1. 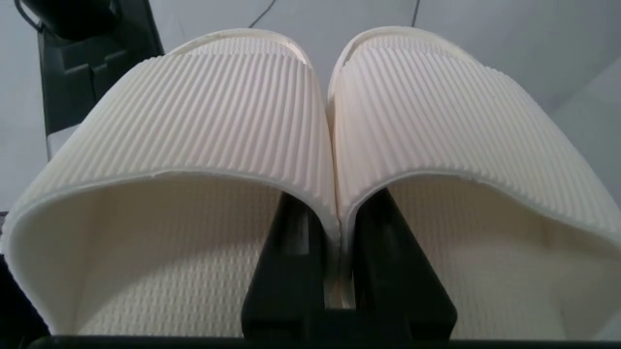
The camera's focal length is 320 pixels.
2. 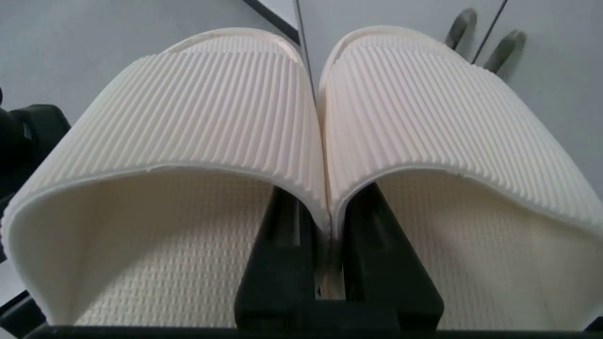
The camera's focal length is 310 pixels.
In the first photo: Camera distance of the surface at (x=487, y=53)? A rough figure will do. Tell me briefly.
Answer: The surface at (x=487, y=53) is at a depth of 41 cm.
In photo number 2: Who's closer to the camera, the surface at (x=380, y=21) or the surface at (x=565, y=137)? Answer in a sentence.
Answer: Looking at the surface at (x=380, y=21) and the surface at (x=565, y=137), the camera sits closer to the surface at (x=565, y=137).
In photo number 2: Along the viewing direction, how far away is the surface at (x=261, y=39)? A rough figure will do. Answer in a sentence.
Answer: Measured from the camera, the surface at (x=261, y=39) is 17 cm away.
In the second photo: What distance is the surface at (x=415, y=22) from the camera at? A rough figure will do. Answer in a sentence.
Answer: The surface at (x=415, y=22) appears at a camera distance of 33 cm.
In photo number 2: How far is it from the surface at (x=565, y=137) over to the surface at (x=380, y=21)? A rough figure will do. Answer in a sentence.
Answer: The 3D distance between the surface at (x=565, y=137) and the surface at (x=380, y=21) comes to 23 cm.
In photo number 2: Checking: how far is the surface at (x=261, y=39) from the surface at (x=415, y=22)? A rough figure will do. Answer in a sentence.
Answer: The estimated distance from the surface at (x=415, y=22) to the surface at (x=261, y=39) is 23 cm.
